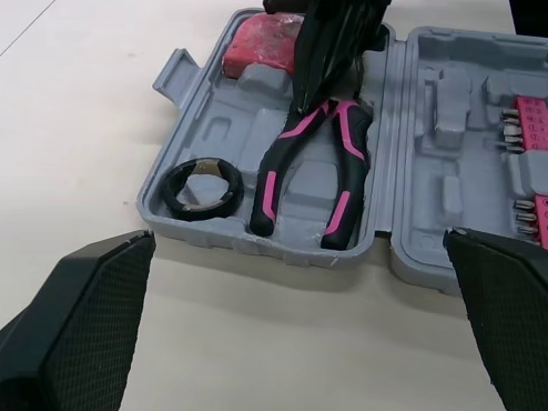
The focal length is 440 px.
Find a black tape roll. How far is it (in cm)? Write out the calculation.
Position in the image: (178, 186)
Edge pixels: (160, 195), (243, 183)
Apparent span = √((243 − 160)² + (195 − 183)²) = 84 px
True span ≈ 4.4 cm
Depth = focal length × true span / apparent span = 440 × 4.4 / 84 = 23.0 cm
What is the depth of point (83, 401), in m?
0.067
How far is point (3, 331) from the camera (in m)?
0.062
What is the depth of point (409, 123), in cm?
24.9
